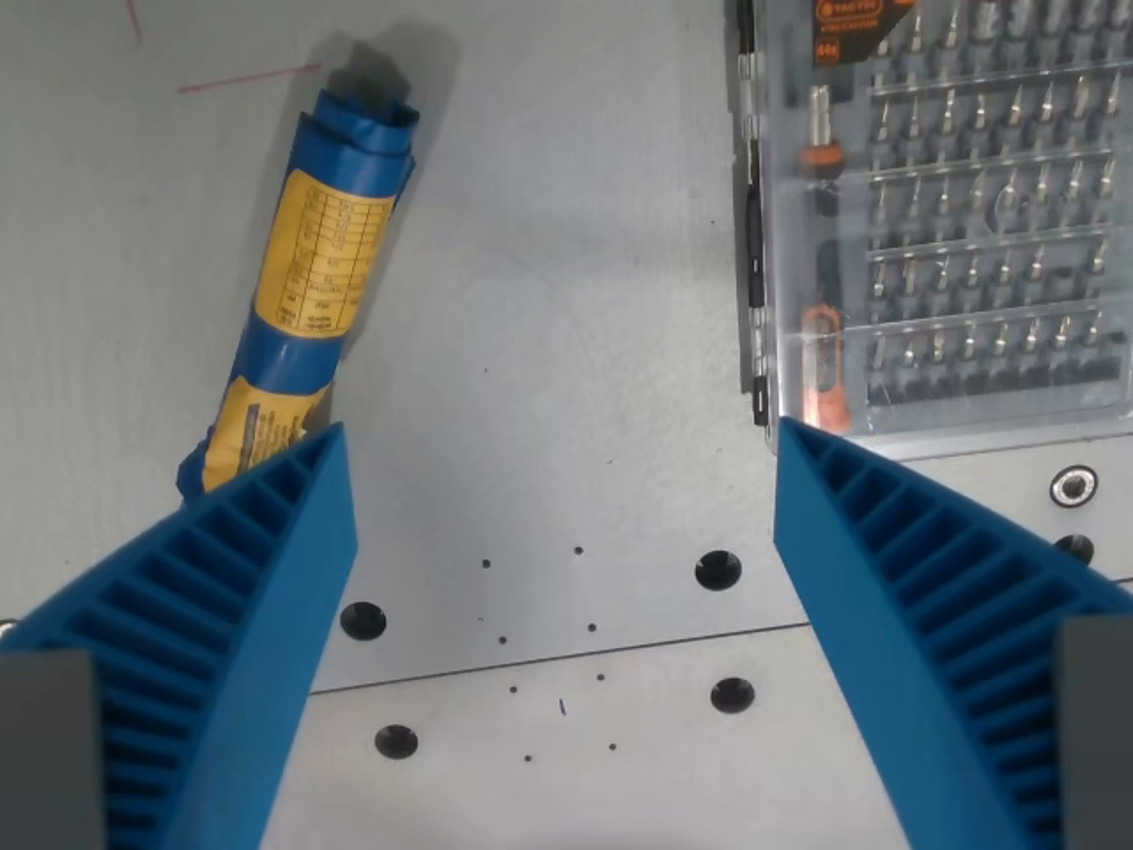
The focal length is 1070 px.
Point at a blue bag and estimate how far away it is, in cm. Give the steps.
Pixel: (319, 268)
Edges: (259, 272), (359, 307)
Size in pixels = sqrt((359 - 259)**2 + (307 - 272)**2) = 106 px
Physical size ~ 3.2 cm
Depth = focal length * physical size / size in pixels = 1070 * 3.2 / 106 = 32.3 cm
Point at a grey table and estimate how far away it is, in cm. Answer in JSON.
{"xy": [567, 319], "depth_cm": 37.3}
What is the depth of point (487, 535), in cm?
41.1
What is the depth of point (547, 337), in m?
0.376
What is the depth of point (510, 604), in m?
0.425
